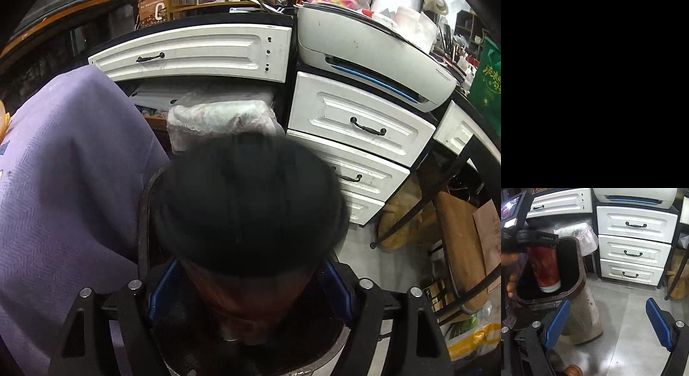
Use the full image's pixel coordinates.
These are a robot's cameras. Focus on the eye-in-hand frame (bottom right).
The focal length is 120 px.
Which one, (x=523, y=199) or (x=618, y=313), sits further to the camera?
(x=618, y=313)

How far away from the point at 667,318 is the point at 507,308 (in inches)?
13.13

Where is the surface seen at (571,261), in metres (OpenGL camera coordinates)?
(-0.101, 0.087, -0.507)

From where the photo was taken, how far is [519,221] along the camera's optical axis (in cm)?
13.5

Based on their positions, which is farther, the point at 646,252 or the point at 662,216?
the point at 646,252

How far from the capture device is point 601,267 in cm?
84.3

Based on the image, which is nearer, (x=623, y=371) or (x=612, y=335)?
(x=623, y=371)

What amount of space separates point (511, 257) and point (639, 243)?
0.616 metres

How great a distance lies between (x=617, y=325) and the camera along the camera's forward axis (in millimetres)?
715

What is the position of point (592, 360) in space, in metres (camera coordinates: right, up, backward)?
(-0.028, -0.452, -0.590)

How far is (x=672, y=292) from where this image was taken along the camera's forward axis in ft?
2.339

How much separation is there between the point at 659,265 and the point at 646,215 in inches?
12.61

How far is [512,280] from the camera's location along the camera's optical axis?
0.159 metres

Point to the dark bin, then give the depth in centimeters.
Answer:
[576, 286], 27.0 centimeters

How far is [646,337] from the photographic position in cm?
63.4

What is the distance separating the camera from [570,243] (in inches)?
17.57

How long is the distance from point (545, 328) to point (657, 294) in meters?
0.897

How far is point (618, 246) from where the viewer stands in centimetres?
67.2

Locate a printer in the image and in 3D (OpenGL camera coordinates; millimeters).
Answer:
(633, 188), at (154, 392, -379)
